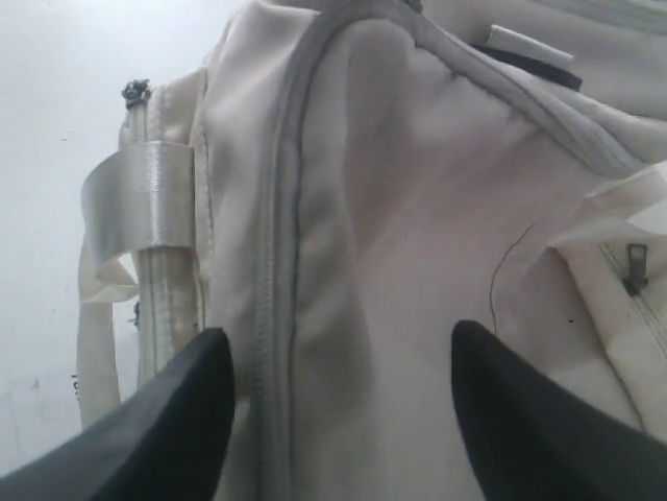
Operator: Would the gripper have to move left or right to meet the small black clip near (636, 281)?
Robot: Right.
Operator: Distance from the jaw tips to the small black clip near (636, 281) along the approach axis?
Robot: 19.4 centimeters.
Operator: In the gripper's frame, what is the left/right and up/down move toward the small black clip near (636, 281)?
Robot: Right by 19.4 centimeters, down by 7.2 centimeters.
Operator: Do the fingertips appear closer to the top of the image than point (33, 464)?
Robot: Yes.
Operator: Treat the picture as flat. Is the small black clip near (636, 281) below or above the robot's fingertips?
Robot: Above.
